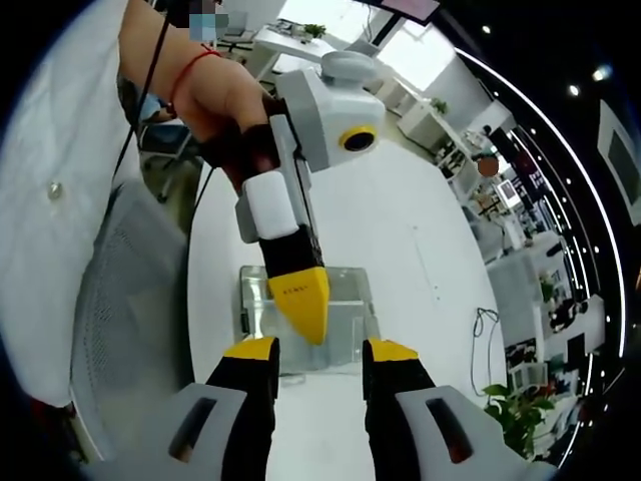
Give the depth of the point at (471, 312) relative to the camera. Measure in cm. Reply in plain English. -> The point at (471, 312) lies at roughly 60.5 centimetres from the camera.
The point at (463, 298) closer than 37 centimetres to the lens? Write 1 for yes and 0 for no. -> 0
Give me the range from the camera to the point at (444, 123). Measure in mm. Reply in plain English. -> Relative to the camera, the point at (444, 123) sits at a depth of 2905 millimetres.
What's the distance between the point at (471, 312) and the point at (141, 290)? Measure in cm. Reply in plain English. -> A straight line from the point at (471, 312) to the point at (141, 290) would be 89.4 centimetres long.
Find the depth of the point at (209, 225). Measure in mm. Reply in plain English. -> The point at (209, 225) lies at roughly 333 millimetres from the camera.
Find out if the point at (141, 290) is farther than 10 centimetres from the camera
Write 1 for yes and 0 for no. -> 1
